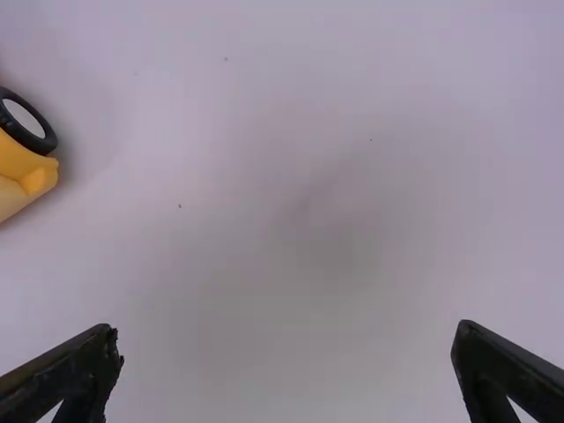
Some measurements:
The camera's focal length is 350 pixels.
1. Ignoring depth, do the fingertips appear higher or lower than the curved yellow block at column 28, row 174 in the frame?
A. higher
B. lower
B. lower
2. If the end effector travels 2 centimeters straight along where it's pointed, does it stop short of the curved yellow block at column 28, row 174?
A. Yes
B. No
A. Yes
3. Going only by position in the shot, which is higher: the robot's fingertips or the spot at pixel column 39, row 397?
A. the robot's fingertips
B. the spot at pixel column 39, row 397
A. the robot's fingertips
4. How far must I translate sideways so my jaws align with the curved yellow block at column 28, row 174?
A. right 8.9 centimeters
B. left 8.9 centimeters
B. left 8.9 centimeters
